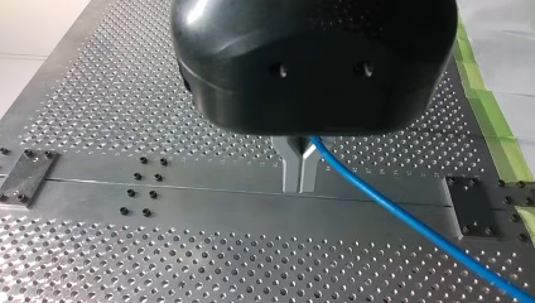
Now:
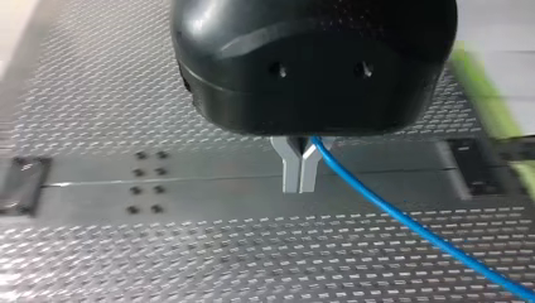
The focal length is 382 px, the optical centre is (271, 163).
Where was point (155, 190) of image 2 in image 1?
[152, 194]
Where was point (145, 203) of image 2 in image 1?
[140, 206]
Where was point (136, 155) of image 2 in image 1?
[140, 160]
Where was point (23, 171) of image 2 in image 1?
[31, 163]
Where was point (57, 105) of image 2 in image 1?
[77, 106]
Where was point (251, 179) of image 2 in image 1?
[247, 195]
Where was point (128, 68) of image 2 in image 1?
[147, 79]
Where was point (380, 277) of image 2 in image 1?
out of view
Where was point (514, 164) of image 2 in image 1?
[518, 209]
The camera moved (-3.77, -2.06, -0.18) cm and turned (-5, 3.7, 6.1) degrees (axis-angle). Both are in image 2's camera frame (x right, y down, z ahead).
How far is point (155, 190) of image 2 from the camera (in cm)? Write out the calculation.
In image 1: (152, 194)
Lens distortion: small
Without the rotation = (152, 194) rotated by (5, -3.7, -6.1) degrees = (127, 175)
Disparity in x = 127 - 155 = -28 px
Pixels from centre = 127 - 271 = -144 px
Depth = (focal length · move right - pixels from centre · move ahead) / disparity = (382 · (-3.77) - (-144) · (-0.18)) / (-28) = (-1440.14 - 25.92) / (-28) = -1466.06 / (-28) = 52.4 cm
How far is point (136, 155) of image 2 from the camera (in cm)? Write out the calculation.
In image 1: (140, 160)
Lens distortion: small
Without the rotation = (140, 160) rotated by (5, -3.7, -6.1) degrees = (110, 142)
Disparity in x = 110 - 136 = -26 px
Pixels from centre = 110 - 271 = -161 px
Depth = (focal length · move right - pixels from centre · move ahead) / disparity = (382 · (-3.77) - (-161) · (-0.18)) / (-26) = (-1440.14 - 28.98) / (-26) = -1469.12 / (-26) = 56.5 cm
